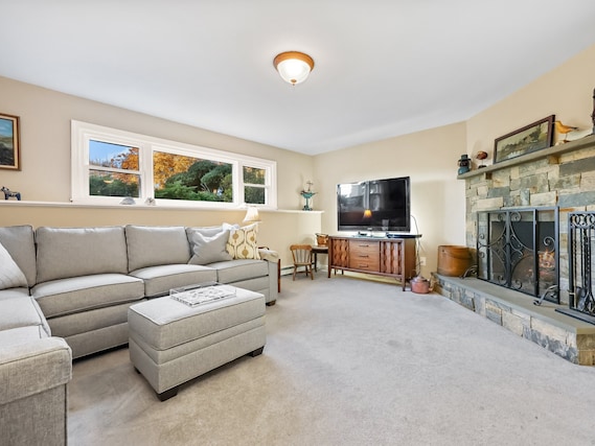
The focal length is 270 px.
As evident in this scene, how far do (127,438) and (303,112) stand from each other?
3261mm

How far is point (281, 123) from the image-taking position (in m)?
3.73

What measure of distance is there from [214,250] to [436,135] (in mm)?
3497

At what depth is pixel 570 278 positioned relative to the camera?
78.6 inches

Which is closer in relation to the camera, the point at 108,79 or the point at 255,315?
the point at 255,315

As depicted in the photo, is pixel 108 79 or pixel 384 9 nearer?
pixel 384 9

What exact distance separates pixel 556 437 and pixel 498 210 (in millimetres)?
2284

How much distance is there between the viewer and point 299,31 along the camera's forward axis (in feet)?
6.30

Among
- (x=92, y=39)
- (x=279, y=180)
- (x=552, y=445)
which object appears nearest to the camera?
(x=552, y=445)

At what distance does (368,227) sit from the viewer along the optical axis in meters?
4.28

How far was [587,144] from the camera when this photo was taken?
1928mm

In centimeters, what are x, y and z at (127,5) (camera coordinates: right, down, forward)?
(-107, -137, 175)

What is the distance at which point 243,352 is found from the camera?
1868 millimetres

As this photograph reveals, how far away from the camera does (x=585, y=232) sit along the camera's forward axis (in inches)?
74.6

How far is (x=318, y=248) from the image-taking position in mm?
4770

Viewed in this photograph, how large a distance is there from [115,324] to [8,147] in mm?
2036

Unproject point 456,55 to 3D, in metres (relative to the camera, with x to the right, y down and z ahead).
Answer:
(1.33, -1.39, 2.15)

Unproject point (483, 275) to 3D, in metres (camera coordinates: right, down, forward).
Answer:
(2.26, 0.63, 3.11)

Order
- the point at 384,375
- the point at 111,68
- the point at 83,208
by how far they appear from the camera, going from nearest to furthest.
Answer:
the point at 384,375 → the point at 111,68 → the point at 83,208

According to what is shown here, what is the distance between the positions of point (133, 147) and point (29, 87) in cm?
98

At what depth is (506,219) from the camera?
275 centimetres

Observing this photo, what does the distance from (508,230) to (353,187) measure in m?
2.27

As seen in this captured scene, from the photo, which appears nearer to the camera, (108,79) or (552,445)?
(552,445)
